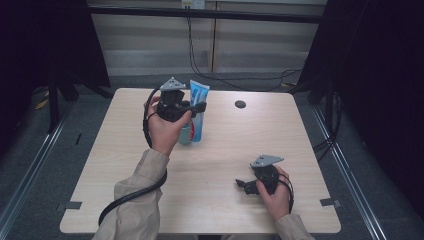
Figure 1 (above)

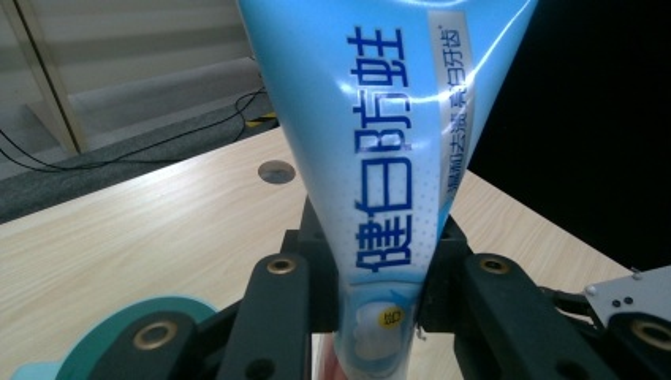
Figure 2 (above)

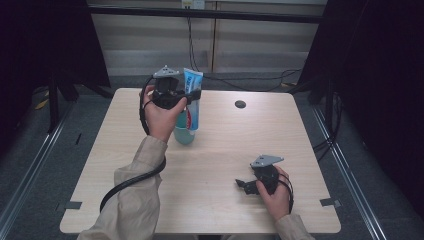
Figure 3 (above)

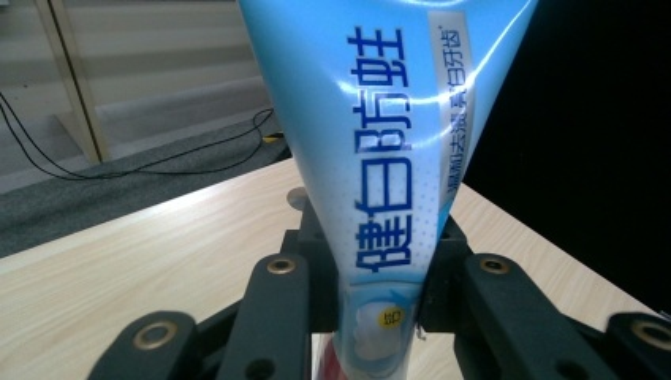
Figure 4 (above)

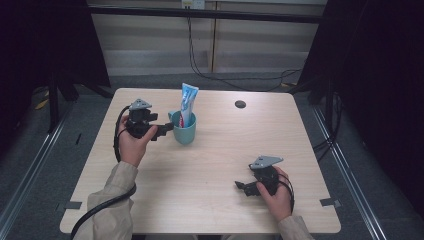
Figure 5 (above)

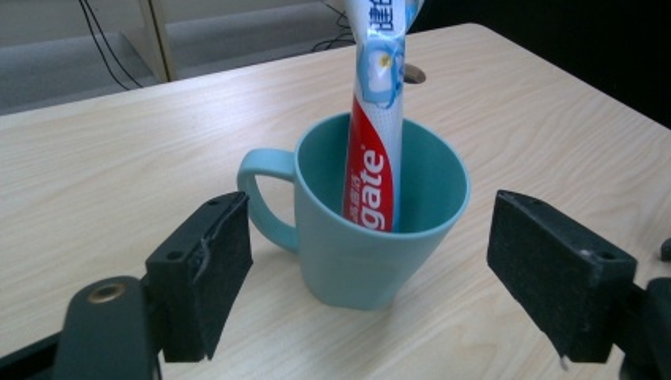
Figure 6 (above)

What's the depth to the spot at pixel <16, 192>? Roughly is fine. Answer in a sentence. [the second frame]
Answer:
The spot at pixel <16, 192> appears at a camera distance of 116 cm.
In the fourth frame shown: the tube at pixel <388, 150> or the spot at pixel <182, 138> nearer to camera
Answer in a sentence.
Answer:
Of the tube at pixel <388, 150> and the spot at pixel <182, 138>, the one in front from the camera's view is the tube at pixel <388, 150>.
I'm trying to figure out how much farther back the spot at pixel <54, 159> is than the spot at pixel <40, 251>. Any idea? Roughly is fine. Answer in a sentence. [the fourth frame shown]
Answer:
The additional distance from the camera to the spot at pixel <54, 159>, beyond the spot at pixel <40, 251>, is 100 cm.
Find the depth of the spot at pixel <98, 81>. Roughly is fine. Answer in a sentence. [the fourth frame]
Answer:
The estimated depth of the spot at pixel <98, 81> from the camera is 122 cm.
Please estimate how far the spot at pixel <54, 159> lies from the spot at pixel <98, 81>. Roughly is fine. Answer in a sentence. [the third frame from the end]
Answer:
Going straight from the spot at pixel <54, 159> to the spot at pixel <98, 81> covers 40 cm.
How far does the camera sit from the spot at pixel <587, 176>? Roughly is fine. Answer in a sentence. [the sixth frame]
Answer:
Measured from the camera, the spot at pixel <587, 176> is 35 cm away.
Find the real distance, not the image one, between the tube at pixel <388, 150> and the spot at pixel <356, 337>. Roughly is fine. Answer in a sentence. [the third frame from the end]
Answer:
The distance separating the tube at pixel <388, 150> and the spot at pixel <356, 337> is roughly 5 cm.
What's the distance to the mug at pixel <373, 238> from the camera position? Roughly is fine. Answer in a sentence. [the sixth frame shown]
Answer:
By my estimate, the mug at pixel <373, 238> is 14 cm from the camera.
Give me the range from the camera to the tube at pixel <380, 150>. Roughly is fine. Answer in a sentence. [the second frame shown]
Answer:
The distance between the lens and the tube at pixel <380, 150> is 6 cm.
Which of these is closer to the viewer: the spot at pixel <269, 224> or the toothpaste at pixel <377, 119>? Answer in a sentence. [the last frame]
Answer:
Out of the spot at pixel <269, 224> and the toothpaste at pixel <377, 119>, closest to the camera is the toothpaste at pixel <377, 119>.
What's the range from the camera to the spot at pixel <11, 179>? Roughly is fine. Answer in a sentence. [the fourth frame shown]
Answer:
The distance from the camera to the spot at pixel <11, 179> is 124 cm.
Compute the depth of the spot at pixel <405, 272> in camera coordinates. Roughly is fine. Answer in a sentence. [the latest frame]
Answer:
The range from the camera to the spot at pixel <405, 272> is 18 cm.
